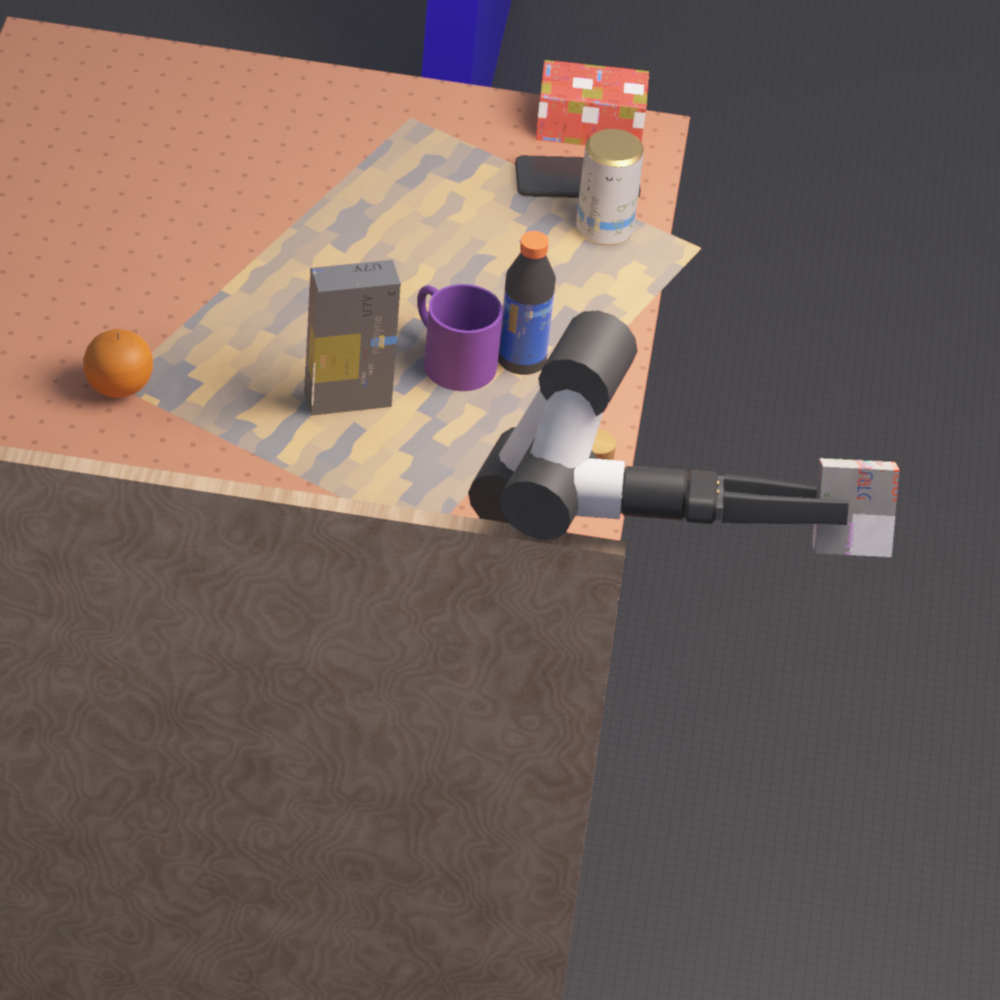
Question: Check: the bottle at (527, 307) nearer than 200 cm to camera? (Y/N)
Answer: N

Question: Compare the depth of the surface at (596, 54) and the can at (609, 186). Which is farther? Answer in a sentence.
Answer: The surface at (596, 54) lies farther out.

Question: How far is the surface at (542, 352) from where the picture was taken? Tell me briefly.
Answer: 382 cm or so.

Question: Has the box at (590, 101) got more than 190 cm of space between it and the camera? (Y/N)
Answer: Y

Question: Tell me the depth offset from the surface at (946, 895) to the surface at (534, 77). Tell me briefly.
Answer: Around 113 cm deeper.

